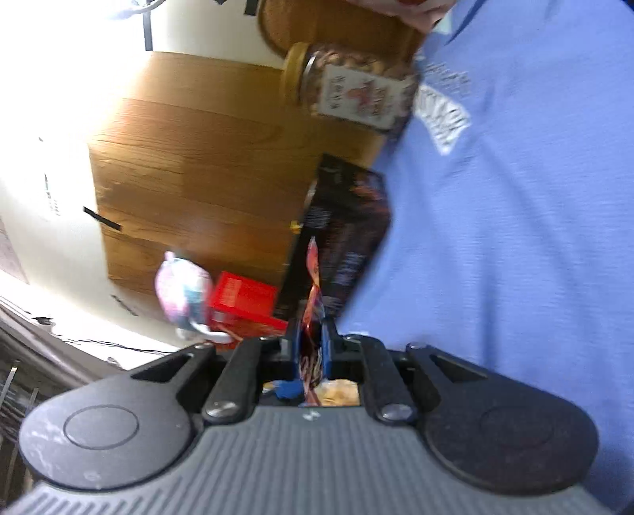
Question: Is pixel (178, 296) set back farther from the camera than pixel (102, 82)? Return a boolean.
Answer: true

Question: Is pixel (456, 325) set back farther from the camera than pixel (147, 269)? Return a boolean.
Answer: false

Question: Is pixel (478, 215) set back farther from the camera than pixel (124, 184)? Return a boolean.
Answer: false

